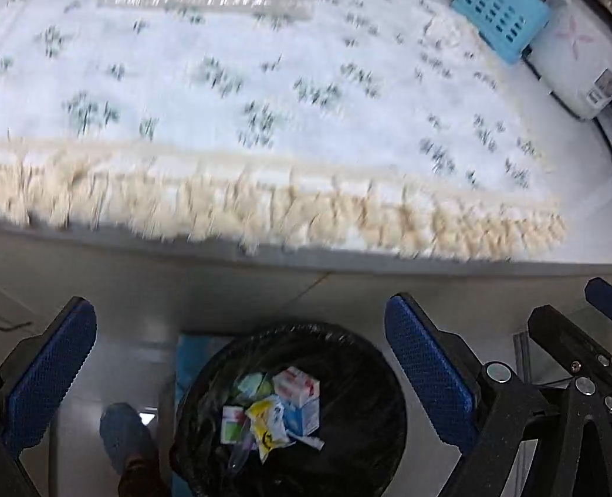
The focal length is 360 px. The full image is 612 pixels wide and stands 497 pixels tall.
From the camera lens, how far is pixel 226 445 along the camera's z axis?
1.706ft

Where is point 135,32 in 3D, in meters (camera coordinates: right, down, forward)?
(-0.141, -0.184, 0.243)

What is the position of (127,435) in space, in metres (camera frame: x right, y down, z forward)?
(-0.428, 0.502, 0.760)

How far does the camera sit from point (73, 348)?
0.274ft

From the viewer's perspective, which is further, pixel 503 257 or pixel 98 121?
pixel 503 257

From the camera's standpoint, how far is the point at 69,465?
0.684m

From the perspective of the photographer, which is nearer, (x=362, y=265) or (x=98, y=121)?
(x=98, y=121)

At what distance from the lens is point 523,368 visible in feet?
4.328

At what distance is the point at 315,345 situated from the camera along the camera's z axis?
454mm

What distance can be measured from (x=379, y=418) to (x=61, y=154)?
1.561 ft

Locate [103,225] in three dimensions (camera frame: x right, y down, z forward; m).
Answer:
(-0.114, -0.011, 0.182)

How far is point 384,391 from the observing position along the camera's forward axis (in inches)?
17.62

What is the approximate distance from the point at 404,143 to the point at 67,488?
108.8 cm

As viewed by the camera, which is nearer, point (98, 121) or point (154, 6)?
point (98, 121)

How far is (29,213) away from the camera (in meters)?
0.165

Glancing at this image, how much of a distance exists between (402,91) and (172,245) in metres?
0.256

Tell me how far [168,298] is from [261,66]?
0.285 m

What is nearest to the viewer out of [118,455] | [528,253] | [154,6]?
[154,6]

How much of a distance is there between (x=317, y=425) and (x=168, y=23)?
59.7cm

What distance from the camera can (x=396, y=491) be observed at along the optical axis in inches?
37.73

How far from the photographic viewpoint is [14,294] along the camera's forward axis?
0.435 meters

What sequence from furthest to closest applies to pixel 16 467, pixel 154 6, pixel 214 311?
pixel 214 311 > pixel 154 6 > pixel 16 467

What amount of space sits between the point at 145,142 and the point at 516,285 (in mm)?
475
